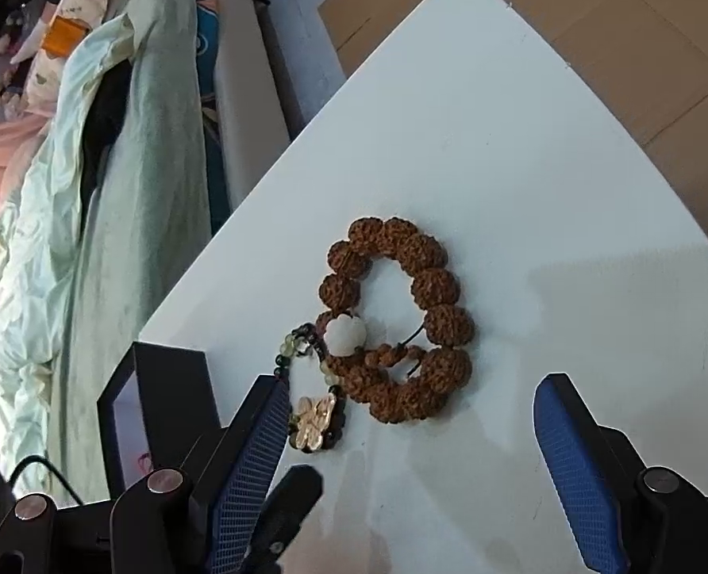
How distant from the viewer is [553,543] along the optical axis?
0.497 feet

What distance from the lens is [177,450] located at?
11.48 inches

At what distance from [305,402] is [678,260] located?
0.199 metres

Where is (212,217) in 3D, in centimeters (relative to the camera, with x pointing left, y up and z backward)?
(20.7, 9.8, -68.7)

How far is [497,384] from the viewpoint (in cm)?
18.2

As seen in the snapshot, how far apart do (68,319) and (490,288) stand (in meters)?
0.793

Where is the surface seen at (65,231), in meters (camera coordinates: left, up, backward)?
(0.518, 0.090, -0.761)

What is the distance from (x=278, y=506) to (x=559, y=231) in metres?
0.154

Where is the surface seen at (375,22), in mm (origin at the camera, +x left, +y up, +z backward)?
(-38, 604, -1005)

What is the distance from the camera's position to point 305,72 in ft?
3.836

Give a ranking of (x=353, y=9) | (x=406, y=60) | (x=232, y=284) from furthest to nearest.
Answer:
(x=353, y=9) → (x=232, y=284) → (x=406, y=60)

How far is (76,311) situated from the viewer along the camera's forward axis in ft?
2.372

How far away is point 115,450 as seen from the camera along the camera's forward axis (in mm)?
353

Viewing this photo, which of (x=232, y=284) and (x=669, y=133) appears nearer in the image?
(x=232, y=284)

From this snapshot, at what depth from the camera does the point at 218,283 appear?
1.180ft

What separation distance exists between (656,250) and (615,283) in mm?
19

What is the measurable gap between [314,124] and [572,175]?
7.28 inches

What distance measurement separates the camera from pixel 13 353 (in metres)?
0.836

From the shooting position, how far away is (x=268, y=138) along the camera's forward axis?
35.16 inches

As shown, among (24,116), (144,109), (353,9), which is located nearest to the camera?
(144,109)

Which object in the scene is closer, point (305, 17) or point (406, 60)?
point (406, 60)

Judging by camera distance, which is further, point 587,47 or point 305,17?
point 305,17

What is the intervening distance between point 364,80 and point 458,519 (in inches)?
9.49
